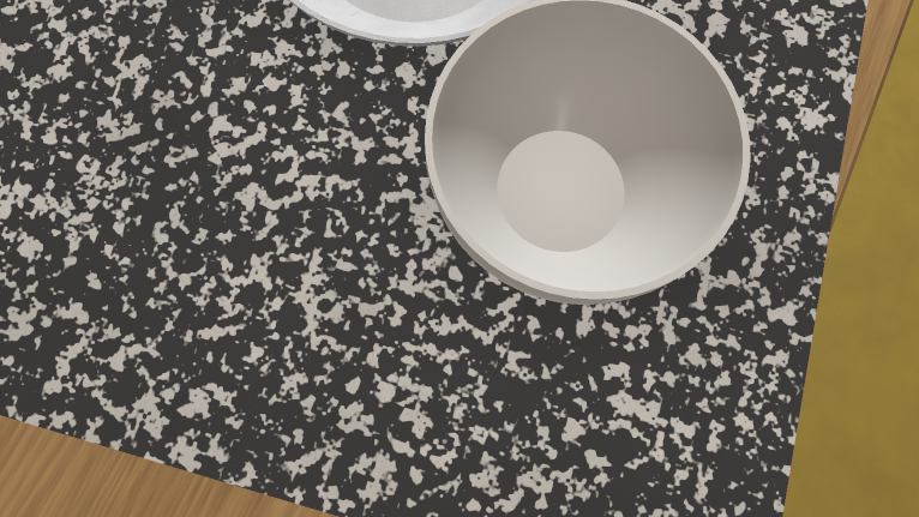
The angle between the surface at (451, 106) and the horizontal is 74°.
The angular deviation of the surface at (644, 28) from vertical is 4°.
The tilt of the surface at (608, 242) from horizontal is 42°.
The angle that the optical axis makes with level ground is 76°.
